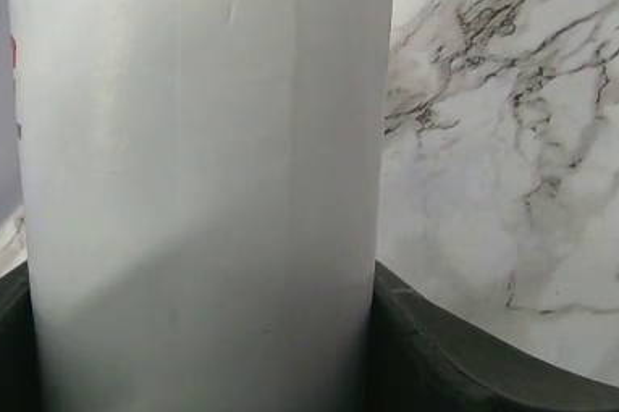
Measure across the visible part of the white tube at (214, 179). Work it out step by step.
Physical size: about 5.7 cm
Edges: (21, 179), (378, 179)
Size in the image = 378 - 21 = 357 px
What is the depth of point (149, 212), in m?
0.087
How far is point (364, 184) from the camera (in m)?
0.100
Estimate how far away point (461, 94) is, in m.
0.205
